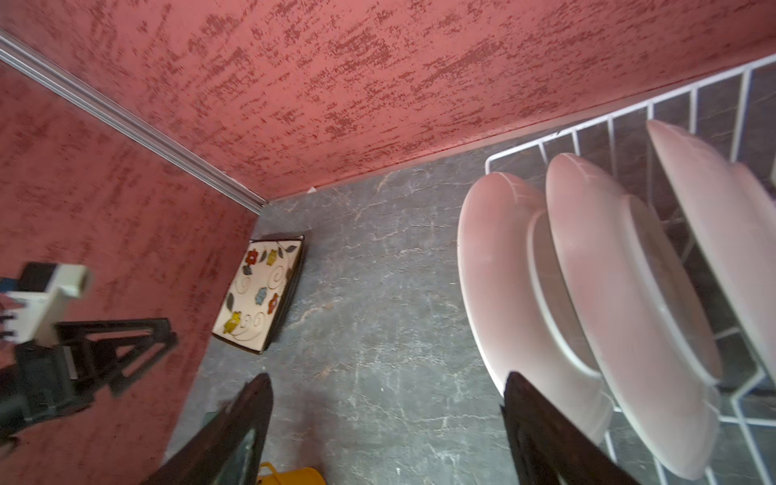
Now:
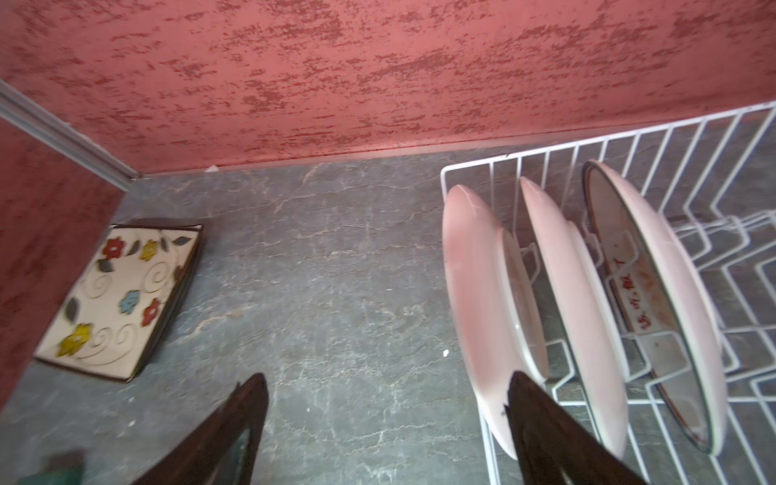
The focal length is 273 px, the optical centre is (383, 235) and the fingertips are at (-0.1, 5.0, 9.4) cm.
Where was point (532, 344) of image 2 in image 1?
[574, 337]
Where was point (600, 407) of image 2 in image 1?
[635, 413]
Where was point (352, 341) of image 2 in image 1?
[419, 331]
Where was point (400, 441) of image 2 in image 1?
[463, 428]
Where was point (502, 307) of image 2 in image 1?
[532, 298]
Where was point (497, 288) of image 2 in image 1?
[527, 279]
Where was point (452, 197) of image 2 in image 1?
[482, 187]
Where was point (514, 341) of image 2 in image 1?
[550, 334]
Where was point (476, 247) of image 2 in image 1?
[504, 237]
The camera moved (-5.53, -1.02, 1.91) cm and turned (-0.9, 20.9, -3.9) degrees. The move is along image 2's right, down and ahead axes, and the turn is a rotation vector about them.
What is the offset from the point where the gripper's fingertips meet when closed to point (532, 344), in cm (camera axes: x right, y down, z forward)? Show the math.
Match in image 1: (574, 337)
Lens distortion: small
Without the rotation = (574, 337) rotated by (0.9, -20.9, 3.9) degrees = (445, 325)
Disparity in x = 445 - 532 = -87 px
Pixels from centre = 445 - 383 = 62 px
Depth = (focal length * move right - pixels from centre * move ahead) / disparity = (273 * (-5.53) - 62 * 1.91) / (-87) = (-1509.69 - 118.42) / (-87) = -1628.11 / (-87) = 18.7 cm
Right of the camera: about 10.2 cm
Down from the camera: about 7.0 cm
From the fingertips = (right, down, depth) - fingertips = (10.2, 7.0, 18.7) - (-0.1, 5.0, 9.4) = (10.3, 2.0, 9.3) cm
Between the fingers? no
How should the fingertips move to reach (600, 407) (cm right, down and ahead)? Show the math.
Match in image 1: (635, 413)
Lens distortion: small
Without the rotation = (635, 413) rotated by (0.9, -20.9, 3.9) degrees = (482, 382)
Disparity in x = 482 - 600 = -118 px
Pixels from centre = 482 - 383 = 99 px
Depth = (focal length * move right - pixels from centre * move ahead) / disparity = (273 * (-5.53) - 99 * 1.91) / (-118) = (-1509.69 - 189.09) / (-118) = -1698.78 / (-118) = 14.4 cm
Right of the camera: about 11.5 cm
Down from the camera: about 8.5 cm
From the fingertips = (right, down, depth) - fingertips = (11.5, 8.5, 14.4) - (-0.1, 5.0, 9.4) = (11.6, 3.5, 5.0) cm
Between the fingers? no
